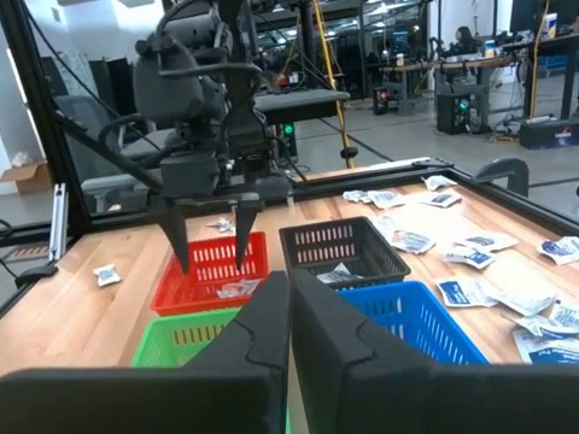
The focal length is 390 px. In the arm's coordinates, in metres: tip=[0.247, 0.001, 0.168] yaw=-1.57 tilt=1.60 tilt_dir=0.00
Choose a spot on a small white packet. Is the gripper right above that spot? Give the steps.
Small white packet: pixel (542, 351)
Where the gripper would land: below the image
Gap right in the image ≈ 0.195 m
Gap up in the image ≈ 0.164 m
Image right, in the arm's axes = (cos(yaw), sin(yaw)) = (cos(-1.57), sin(-1.57)) = (0.001, -1.000)
Image up, in the arm's axes = (-sin(yaw), cos(yaw)) = (1.000, 0.001)
Move = gap right × image right + gap up × image up = 0.195 × (0.001, -1.000) + 0.164 × (1.000, 0.001) = (0.164, -0.195) m
Target = tip + move = (0.247, 0.001) + (0.164, -0.195) = (0.411, -0.194) m
Distance to move = √(0.164² + (-0.195)²) = 0.255 m
Lined up (within 0.02 m)? 0.255 ≥ 0.02, so no
